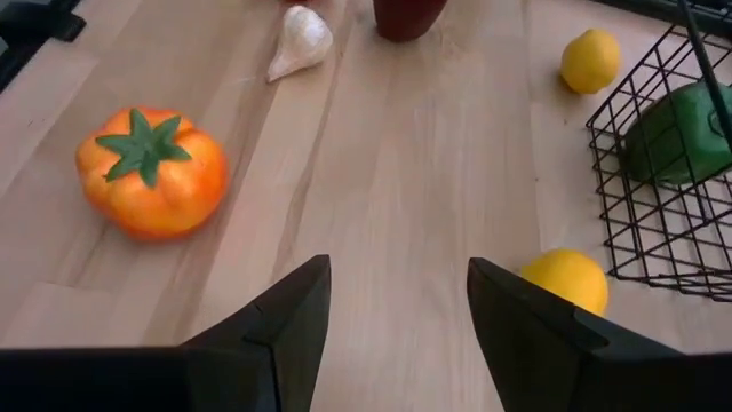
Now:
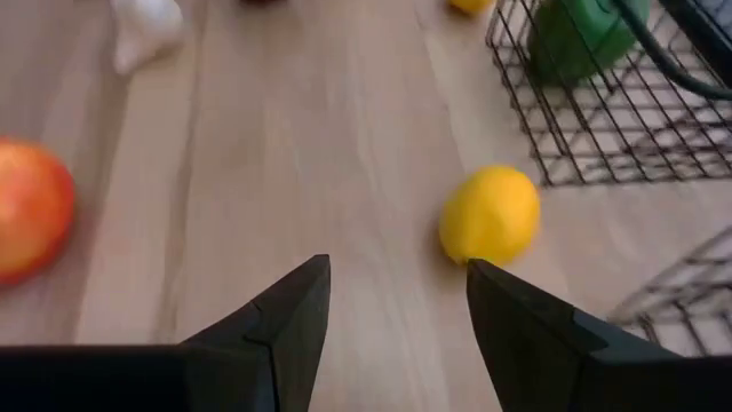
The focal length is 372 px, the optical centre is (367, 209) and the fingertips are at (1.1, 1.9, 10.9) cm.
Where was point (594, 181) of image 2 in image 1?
[659, 284]
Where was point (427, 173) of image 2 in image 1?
[507, 238]
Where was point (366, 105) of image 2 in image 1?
[466, 160]
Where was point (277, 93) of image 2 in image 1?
[393, 129]
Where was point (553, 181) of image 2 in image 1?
[619, 274]
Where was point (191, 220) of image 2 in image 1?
[303, 228]
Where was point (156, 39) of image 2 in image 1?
[307, 60]
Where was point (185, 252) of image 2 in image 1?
[293, 254]
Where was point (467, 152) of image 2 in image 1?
[546, 226]
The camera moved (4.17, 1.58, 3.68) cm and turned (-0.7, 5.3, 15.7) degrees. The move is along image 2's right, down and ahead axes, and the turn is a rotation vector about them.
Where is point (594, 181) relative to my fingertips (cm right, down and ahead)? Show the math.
In image 1: (659, 284)
Lens distortion: small
Corrected for the turn = (659, 284) rotated by (0.7, -5.3, -15.7) degrees = (615, 203)
Shift in y = 203 − 181 = 22 px
Pixels from centre = 203 − 209 = -6 px
Depth = (focal length × move down − pixels from centre × move ahead) ÷ shift = (372 × 1.58 − (-6) × 3.68) ÷ 22 = (587.76 − (-22.08)) ÷ 22 = 609.84 ÷ 22 = 27.7 cm
Right of the camera = (x − centre x) × depth ÷ focal length = (594 − 367) × 27.7 ÷ 372 = 16.9 cm
Down from the camera = (y − centre y) × depth ÷ focal length = (181 − 209) × 27.7 ÷ 372 = -2.1 cm
Offset = (right, down, depth) − fingertips = (16.9, -2.1, 27.7) − (1.1, 1.9, 10.9) = (15.8, -4.0, 16.8) cm
If I closed now, would that point be between the fingertips? no
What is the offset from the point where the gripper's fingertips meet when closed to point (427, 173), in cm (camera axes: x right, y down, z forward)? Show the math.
In image 1: (507, 238)
Lens distortion: small
Corrected for the turn = (507, 238) rotated by (0.7, -5.3, -15.7) degrees = (471, 200)
Shift in x = 471 − 427 = 44 px
Pixels from centre = 471 − 367 = 104 px
Depth = (focal length × move right − pixels from centre × move ahead) ÷ shift = (372 × 4.17 − 104 × 3.68) ÷ 44 = (1551.24 − 382.72) ÷ 44 = 1168.52 ÷ 44 = 26.6 cm
Right of the camera = (x − centre x) × depth ÷ focal length = (427 − 367) × 26.6 ÷ 372 = 4.3 cm
Down from the camera = (y − centre y) × depth ÷ focal length = (173 − 209) × 26.6 ÷ 372 = -2.6 cm
Offset = (right, down, depth) − fingertips = (4.3, -2.6, 26.6) − (1.1, 1.9, 10.9) = (3.2, -4.5, 15.7) cm
If I closed now, would that point be between the fingertips? no
